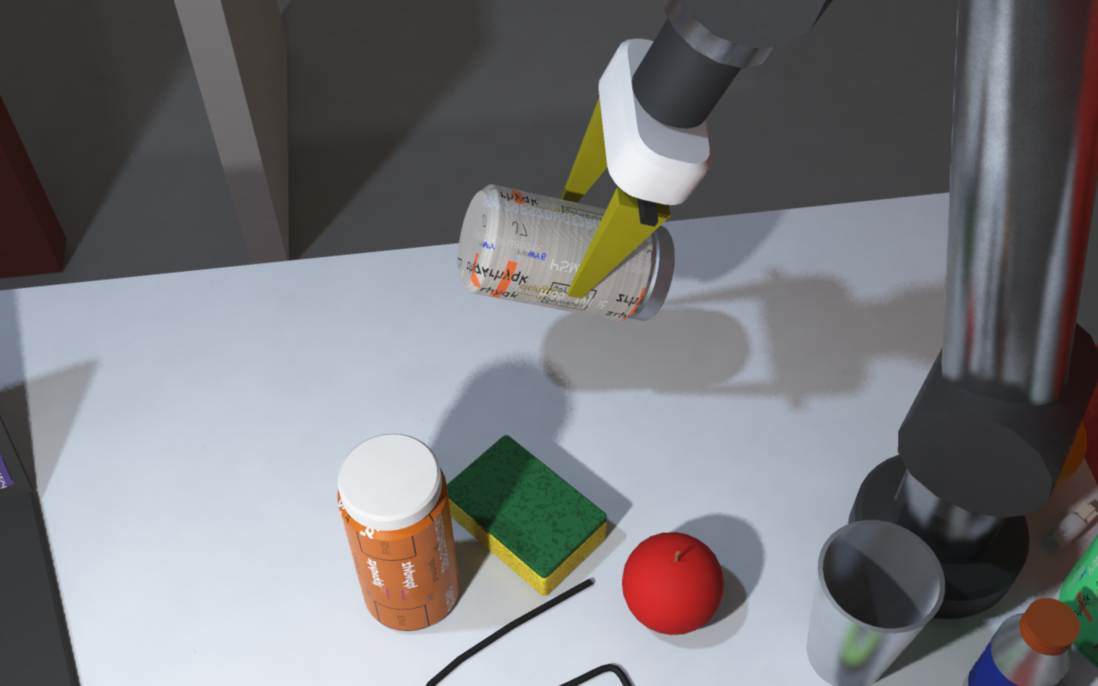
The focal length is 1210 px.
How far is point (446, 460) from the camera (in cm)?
89.8
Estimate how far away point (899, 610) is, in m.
0.772
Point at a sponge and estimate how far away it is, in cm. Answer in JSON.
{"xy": [526, 514], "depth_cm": 83.1}
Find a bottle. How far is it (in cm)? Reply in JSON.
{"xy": [1028, 647], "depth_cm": 70.2}
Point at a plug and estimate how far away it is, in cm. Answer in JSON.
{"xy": [1071, 526], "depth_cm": 84.7}
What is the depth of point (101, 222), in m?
2.005
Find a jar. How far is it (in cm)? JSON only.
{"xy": [550, 255], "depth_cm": 80.5}
